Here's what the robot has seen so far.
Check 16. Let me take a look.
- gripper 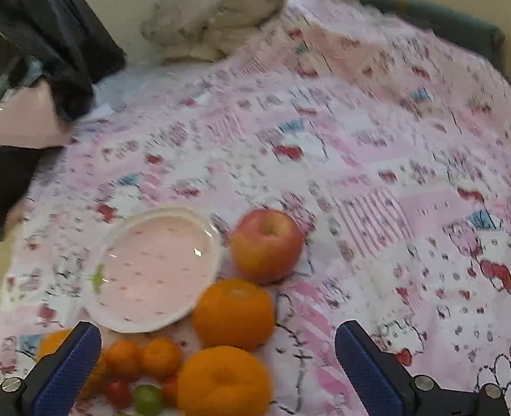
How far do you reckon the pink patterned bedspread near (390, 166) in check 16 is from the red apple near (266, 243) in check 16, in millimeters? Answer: approx. 259 mm
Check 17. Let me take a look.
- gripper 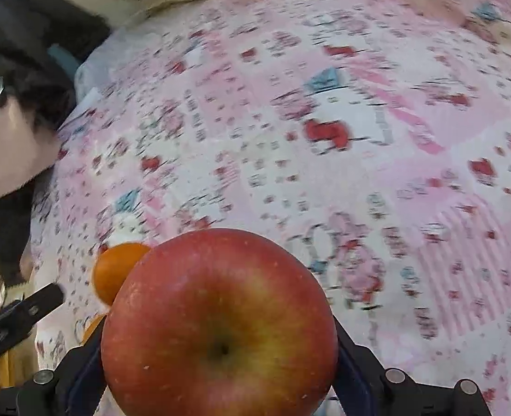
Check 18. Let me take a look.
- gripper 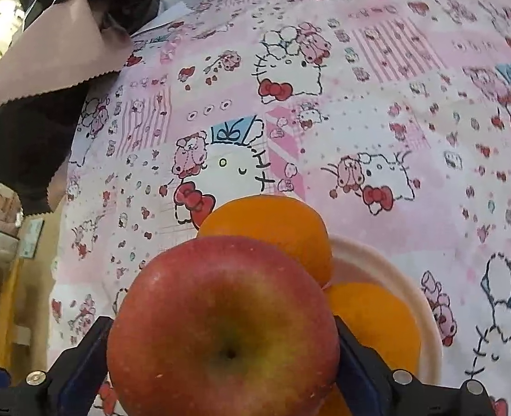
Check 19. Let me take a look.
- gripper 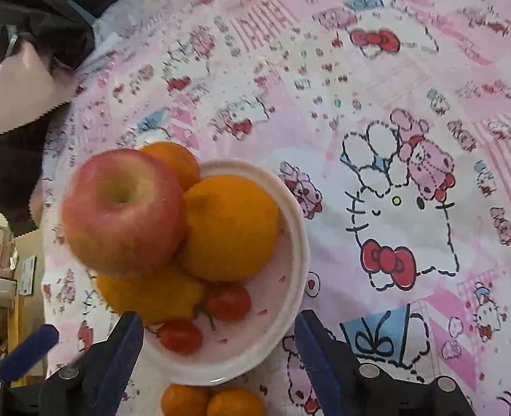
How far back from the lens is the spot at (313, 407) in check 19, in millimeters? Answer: approx. 164 mm
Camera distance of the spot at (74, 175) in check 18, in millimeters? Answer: approx. 358 mm
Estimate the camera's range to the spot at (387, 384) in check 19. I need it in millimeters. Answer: approx. 65 mm
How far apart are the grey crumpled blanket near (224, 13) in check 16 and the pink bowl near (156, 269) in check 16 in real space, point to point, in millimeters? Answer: approx. 907 mm
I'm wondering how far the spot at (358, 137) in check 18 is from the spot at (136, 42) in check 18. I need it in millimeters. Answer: approx. 490 mm
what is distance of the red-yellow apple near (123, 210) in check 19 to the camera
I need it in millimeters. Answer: approx. 143 mm
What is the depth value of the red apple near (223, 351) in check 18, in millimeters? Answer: approx. 75 mm
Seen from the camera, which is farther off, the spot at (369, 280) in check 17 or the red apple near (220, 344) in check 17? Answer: the spot at (369, 280) in check 17
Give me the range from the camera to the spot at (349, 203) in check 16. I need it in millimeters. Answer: approx. 370 mm
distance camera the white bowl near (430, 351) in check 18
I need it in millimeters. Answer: approx. 130 mm
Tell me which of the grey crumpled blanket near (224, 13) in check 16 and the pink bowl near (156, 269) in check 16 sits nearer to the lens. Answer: the pink bowl
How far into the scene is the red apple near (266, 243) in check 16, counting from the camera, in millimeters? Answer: approx. 294 mm
